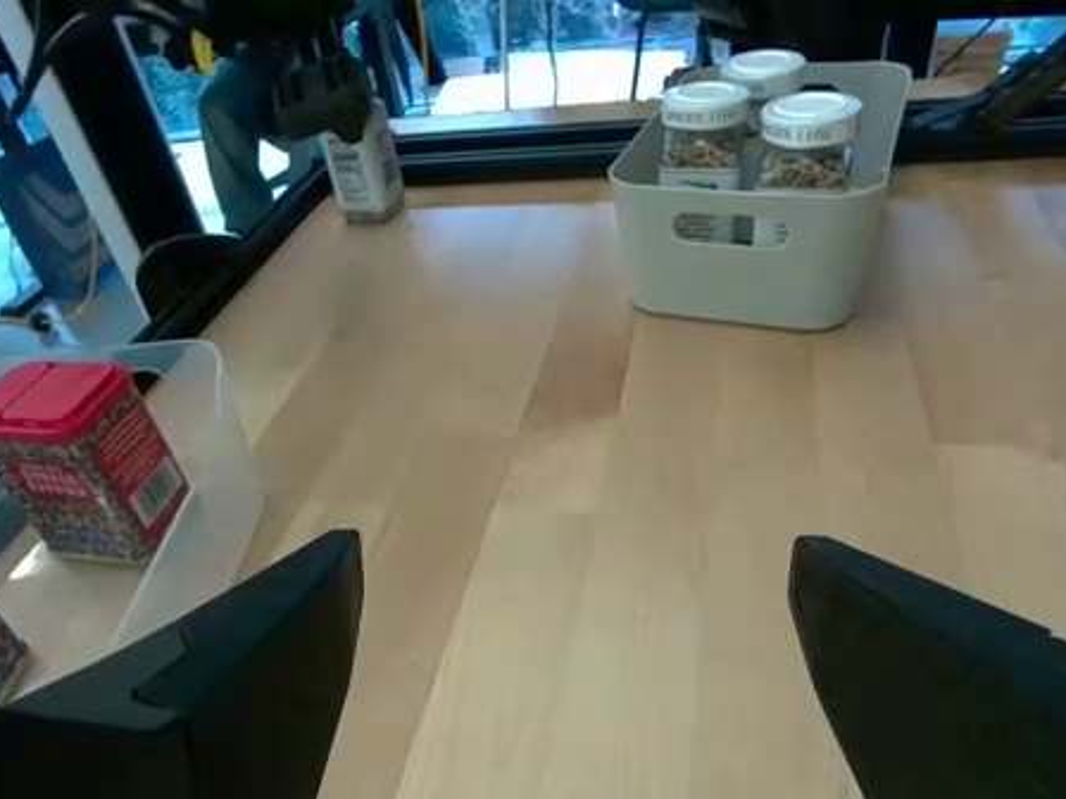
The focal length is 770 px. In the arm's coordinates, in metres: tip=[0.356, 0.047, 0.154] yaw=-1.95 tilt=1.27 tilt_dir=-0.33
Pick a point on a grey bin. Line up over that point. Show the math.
Grey bin: at (757, 212)
Going straight down, the gripper lands: below the image
Error right in the image ≈ 0.110 m
Error up in the image ≈ 0.287 m
Image right, in the arm's axes = (cos(yaw), sin(yaw)) = (cos(-1.95), sin(-1.95)) = (-0.370, -0.929)
Image up, in the arm's axes = (-sin(yaw), cos(yaw)) = (0.929, -0.370)
Move = error right · image right + error up · image up = 0.110 · (-0.370, -0.929) + 0.287 · (0.929, -0.370) = (0.226, -0.208) m
Goal = tip + move = (0.356, 0.047) + (0.226, -0.208) = (0.582, -0.161) m
Length of the move = √(0.226² + (-0.208)²) = 0.307 m
Lined up to begin with (within 0.02 m)? 0.307 ≥ 0.02, so no
